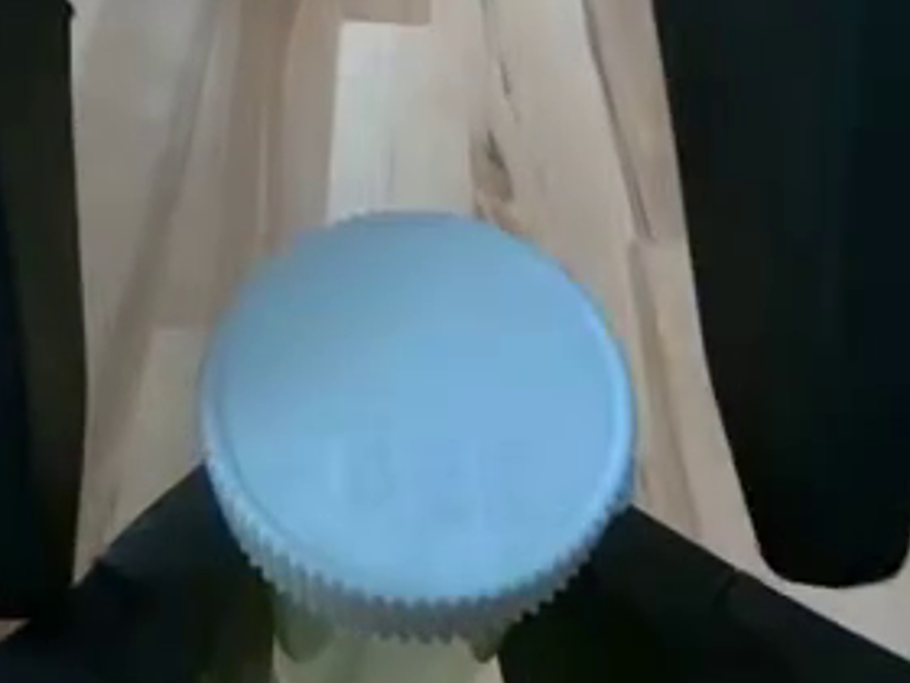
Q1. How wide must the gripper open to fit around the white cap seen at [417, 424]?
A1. Close to 2.8 cm.

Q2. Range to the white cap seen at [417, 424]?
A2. It's roughly 6.7 cm from the lens.

